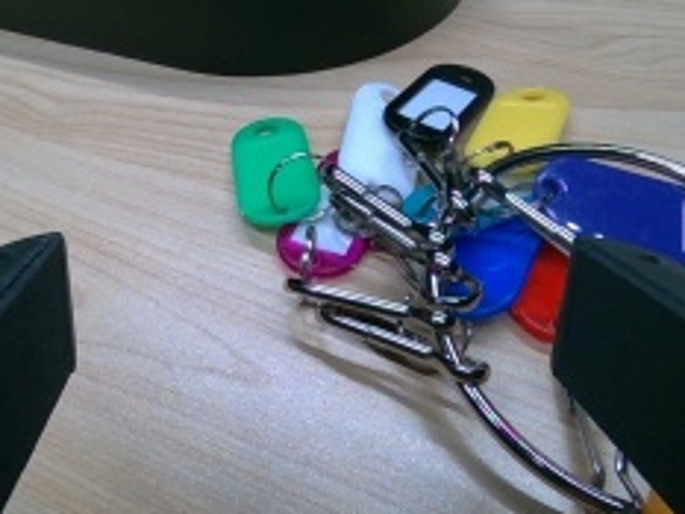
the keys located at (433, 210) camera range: 15 centimeters
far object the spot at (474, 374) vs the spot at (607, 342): The spot at (474, 374)
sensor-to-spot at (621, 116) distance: 19 centimeters
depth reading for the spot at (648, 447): 8 centimeters
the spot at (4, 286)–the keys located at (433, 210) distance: 10 centimeters
